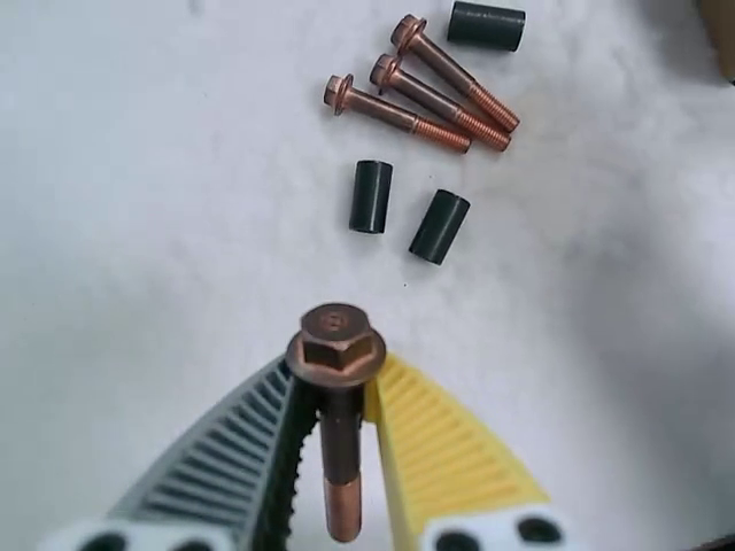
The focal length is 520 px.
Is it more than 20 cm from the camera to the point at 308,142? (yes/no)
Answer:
Yes.
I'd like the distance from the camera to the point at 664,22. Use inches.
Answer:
9.9 in.
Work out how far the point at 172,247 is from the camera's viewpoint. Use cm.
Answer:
28.5 cm.
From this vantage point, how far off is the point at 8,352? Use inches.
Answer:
11.7 in.
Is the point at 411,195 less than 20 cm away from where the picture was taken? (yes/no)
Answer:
No.
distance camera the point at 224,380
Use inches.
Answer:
11.1 in.
